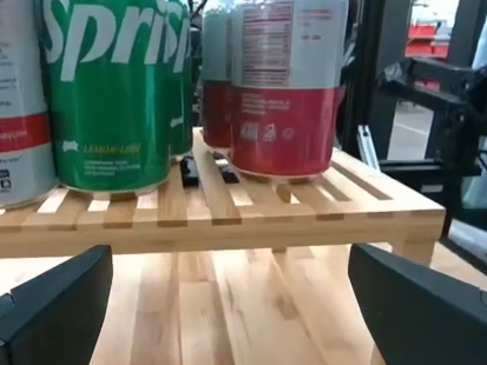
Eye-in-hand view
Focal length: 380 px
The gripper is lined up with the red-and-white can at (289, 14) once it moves 3.7 cm right and 7.7 cm up.
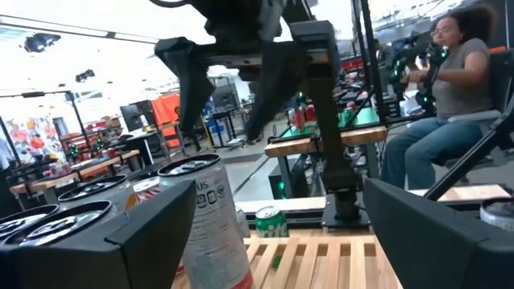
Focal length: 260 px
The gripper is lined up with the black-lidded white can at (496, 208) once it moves 30.5 cm right and 13.9 cm down.
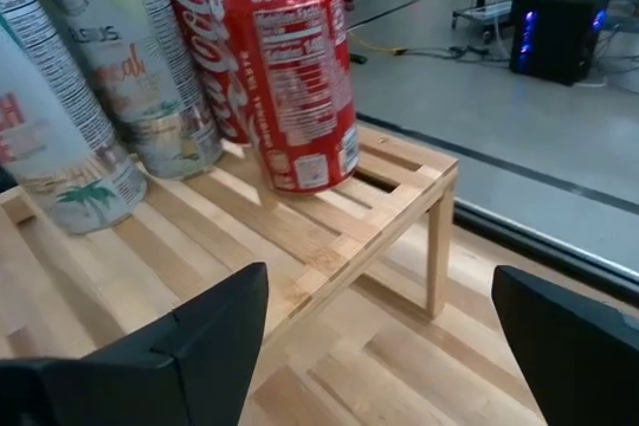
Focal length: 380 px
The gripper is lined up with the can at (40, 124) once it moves 16.2 cm left and 3.1 cm up.
